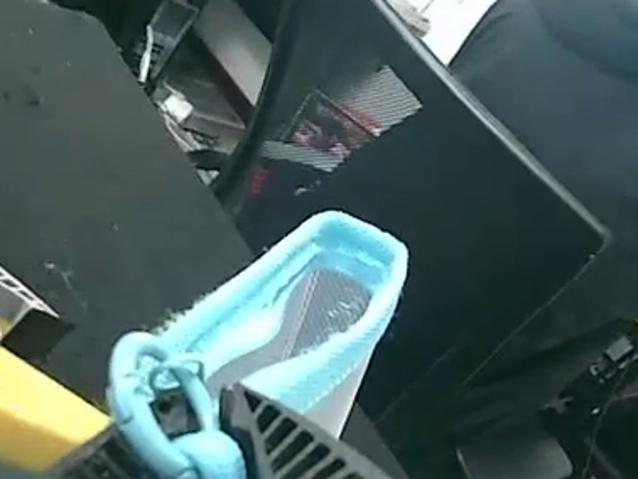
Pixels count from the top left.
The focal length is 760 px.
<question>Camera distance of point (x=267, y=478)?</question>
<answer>About 103 millimetres.</answer>
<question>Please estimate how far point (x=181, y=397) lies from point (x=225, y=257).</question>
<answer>I'd say 422 millimetres.</answer>
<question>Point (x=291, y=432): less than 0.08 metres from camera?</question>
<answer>Nope</answer>
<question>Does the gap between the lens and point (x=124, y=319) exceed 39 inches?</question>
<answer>Nope</answer>
